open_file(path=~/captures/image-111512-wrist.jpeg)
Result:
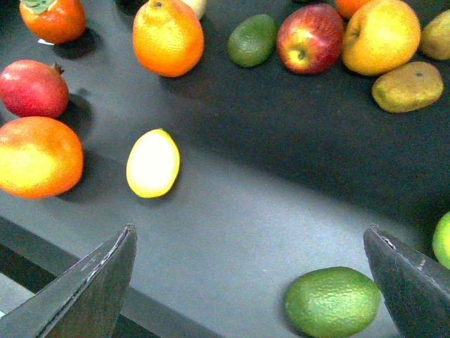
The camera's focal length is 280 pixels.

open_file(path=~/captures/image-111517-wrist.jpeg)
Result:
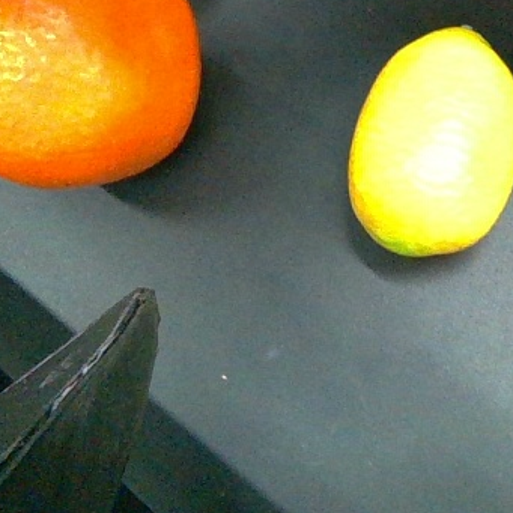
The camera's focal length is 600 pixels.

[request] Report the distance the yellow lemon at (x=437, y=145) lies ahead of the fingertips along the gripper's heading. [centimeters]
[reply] 8.5 centimetres
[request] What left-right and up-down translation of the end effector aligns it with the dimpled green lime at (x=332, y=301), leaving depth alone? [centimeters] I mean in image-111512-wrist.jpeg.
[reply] right: 7.9 centimetres, down: 13.3 centimetres
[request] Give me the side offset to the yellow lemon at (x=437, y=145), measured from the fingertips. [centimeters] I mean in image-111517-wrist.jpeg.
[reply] right: 1.9 centimetres
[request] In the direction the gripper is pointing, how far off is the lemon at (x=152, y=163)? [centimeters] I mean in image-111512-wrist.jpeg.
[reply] 18.6 centimetres
